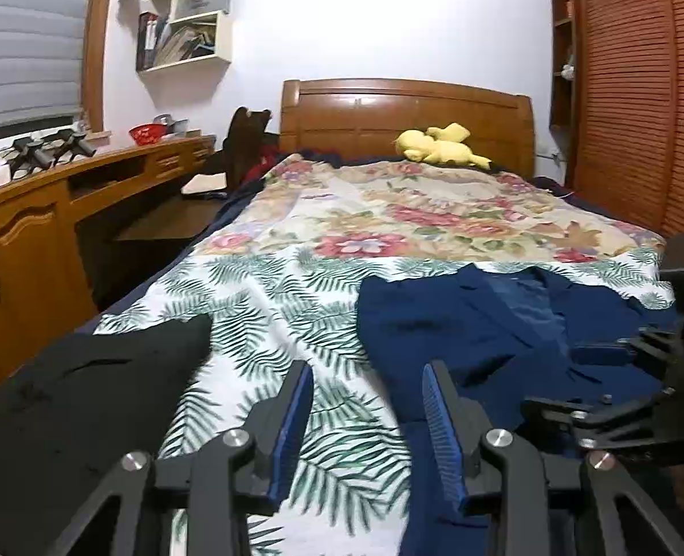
Operator: Measure the floral spread at 420,215 to the bed at 317,266, straight line.
A: 51.2 cm
B: 96.4 cm
Robot: A
Operator: Measure the yellow plush toy at 440,146 to the spot at pixel 142,404, straight line.
A: 54.1 cm
B: 171.0 cm
C: 96.2 cm
D: 30.4 cm
Robot: B
Operator: Measure the spot at pixel 441,161 to the spot at pixel 263,482, straight line.
A: 103.1 cm
B: 294.0 cm
C: 174.1 cm
Robot: C
